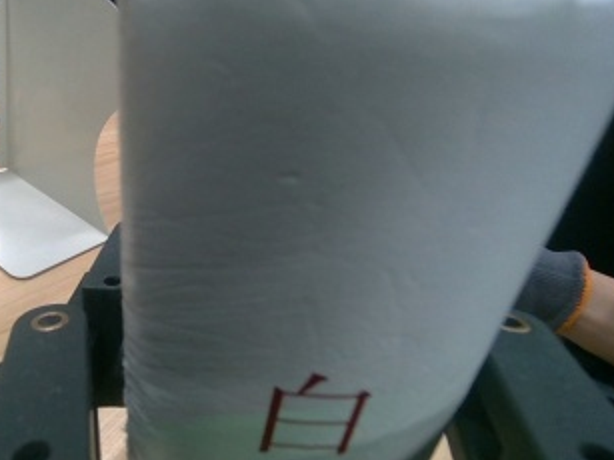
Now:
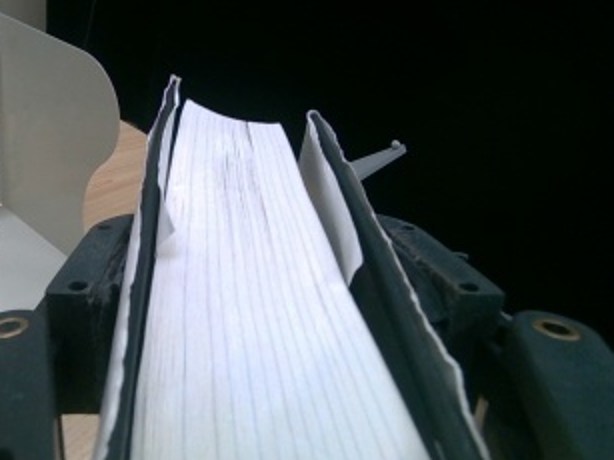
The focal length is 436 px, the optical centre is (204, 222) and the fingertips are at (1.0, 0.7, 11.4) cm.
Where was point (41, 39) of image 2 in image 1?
out of view
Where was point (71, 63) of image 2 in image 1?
[85, 11]
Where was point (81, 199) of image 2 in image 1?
[91, 163]
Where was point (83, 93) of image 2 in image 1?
[93, 44]
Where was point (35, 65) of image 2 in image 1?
[45, 15]
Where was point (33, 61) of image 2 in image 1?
[43, 11]
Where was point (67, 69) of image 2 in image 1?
[80, 19]
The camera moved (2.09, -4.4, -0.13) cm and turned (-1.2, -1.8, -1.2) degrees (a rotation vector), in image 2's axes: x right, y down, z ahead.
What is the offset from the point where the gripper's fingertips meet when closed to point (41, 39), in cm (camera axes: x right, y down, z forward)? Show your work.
Same point in image 1: out of view, so can't triangulate
Estimated depth ≈ 29.7 cm
Right of the camera ≈ -11.2 cm
Down from the camera ≈ -12.6 cm
Offset = (right, down, depth) − fingertips = (-11.2, -12.6, 29.7) − (1.0, 0.7, 11.4) = (-12.2, -13.3, 18.3) cm
Is that point where the fingertips would close? no
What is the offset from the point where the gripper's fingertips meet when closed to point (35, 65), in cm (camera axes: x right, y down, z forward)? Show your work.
Same point in image 1: (45, 15)
Lens distortion: small
With the camera's turn undone = (45, 15) rotated by (1.2, 1.8, 1.2) degrees = (63, 3)
Disparity in y = 3 − 65 = -62 px
Pixels from centre = 3 − 222 = -219 px
Depth = (focal length × move down − pixels from centre × move ahead) ÷ disparity = (436 × (-4.4) − (-219) × (-0.13)) ÷ (-62) = (-1918.4 − 28.47) ÷ (-62) = -1946.87 ÷ (-62) = 31.4 cm
Right of the camera ≈ -12.3 cm
Down from the camera ≈ -11.5 cm
Offset = (right, down, depth) − fingertips = (-12.3, -11.5, 31.4) − (1.0, 0.7, 11.4) = (-13.3, -12.2, 20.0) cm
Is that point where the fingertips would close? no
